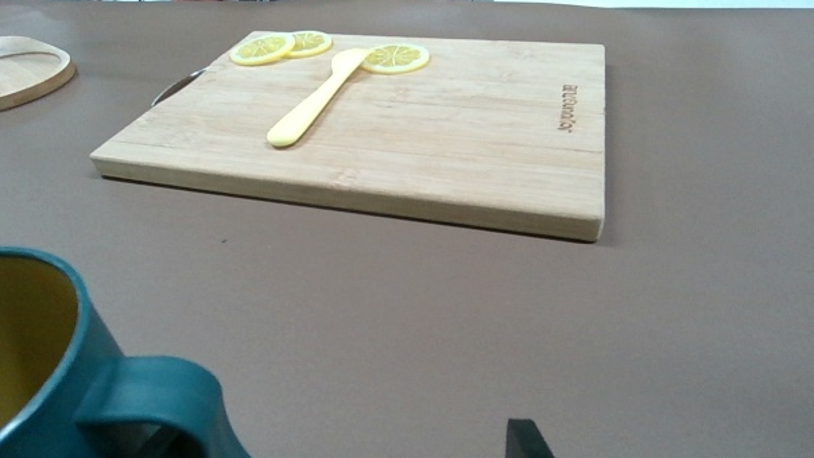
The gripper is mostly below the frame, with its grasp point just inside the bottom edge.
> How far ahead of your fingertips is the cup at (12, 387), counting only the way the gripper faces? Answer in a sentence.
The fingertips would draw even with the cup at (12, 387) after a forward move of 0.7cm.
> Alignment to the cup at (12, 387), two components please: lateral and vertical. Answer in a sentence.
The alignment correction needed for the cup at (12, 387) in the tool frame is 11.3cm left and 1.6cm up.
